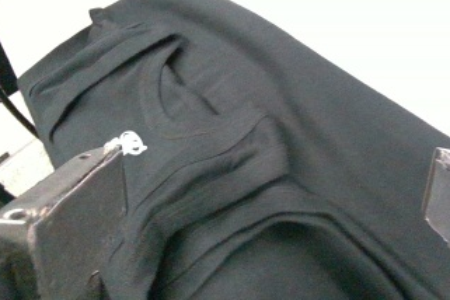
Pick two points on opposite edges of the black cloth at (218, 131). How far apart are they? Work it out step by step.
Actual span ≈ 28.3 cm
Opposite edges: (38, 131), (436, 131)
Span in pixels = 436 - 38 = 398 px
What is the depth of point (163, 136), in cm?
20.6
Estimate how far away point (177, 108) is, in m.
0.222
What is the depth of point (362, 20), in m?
0.230
